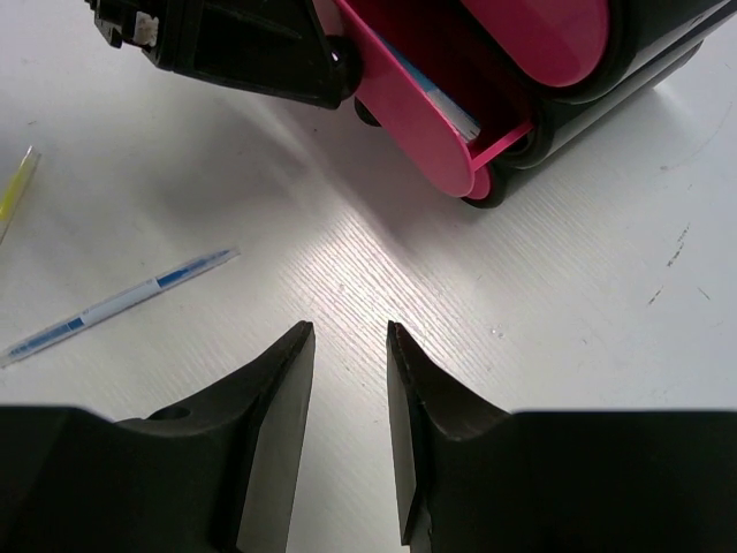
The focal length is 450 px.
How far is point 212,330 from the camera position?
0.912ft

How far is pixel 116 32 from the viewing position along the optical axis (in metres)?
0.153

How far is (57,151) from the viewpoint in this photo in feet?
0.967

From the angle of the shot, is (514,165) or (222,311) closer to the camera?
(514,165)

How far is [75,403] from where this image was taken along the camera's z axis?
262 millimetres

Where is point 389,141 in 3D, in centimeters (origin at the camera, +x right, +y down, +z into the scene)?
(1.5, -10.0, 31.7)

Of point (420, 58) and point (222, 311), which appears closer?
point (420, 58)

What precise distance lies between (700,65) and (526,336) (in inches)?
10.67

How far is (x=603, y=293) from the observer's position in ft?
1.002

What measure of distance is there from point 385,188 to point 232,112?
0.391 feet

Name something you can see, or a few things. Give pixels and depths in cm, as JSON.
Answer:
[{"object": "blue-grey stick", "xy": [115, 305], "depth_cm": 27.2}, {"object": "drawers", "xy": [426, 127], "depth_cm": 21.0}]

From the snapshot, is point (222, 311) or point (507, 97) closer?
point (507, 97)

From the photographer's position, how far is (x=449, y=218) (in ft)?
1.011

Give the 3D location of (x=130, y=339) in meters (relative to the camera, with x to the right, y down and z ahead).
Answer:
(-0.145, 0.034, 0.273)

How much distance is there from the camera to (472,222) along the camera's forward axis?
30.9 cm

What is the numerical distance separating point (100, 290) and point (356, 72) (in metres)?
0.202

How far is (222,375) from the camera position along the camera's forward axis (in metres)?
0.273

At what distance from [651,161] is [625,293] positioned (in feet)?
0.348
